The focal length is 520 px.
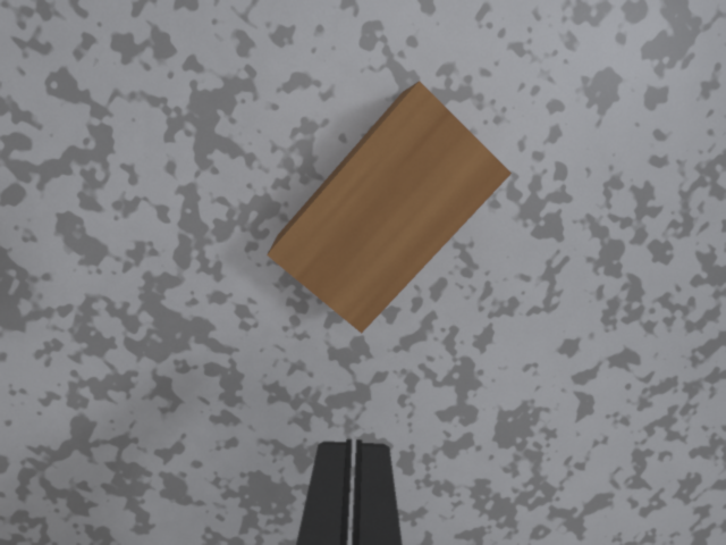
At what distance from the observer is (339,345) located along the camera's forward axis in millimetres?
200

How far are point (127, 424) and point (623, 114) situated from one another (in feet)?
0.720

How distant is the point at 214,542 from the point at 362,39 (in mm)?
207

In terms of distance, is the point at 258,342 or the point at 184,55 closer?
the point at 184,55

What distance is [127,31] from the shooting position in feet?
0.551

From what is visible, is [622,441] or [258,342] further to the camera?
[622,441]

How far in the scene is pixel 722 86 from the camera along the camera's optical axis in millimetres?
185

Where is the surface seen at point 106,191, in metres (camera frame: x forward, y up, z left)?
(0.180, 0.028, 0.090)

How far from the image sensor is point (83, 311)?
0.190 meters

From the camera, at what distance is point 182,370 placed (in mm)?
198

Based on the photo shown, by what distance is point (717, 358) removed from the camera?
0.212 m

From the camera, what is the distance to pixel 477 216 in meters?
0.191

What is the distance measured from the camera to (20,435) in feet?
0.657

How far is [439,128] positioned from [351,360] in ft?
0.316

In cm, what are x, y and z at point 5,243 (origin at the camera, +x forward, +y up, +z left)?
(18.2, 1.0, 12.6)

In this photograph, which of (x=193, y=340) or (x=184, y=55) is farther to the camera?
(x=193, y=340)

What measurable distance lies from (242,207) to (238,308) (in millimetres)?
38
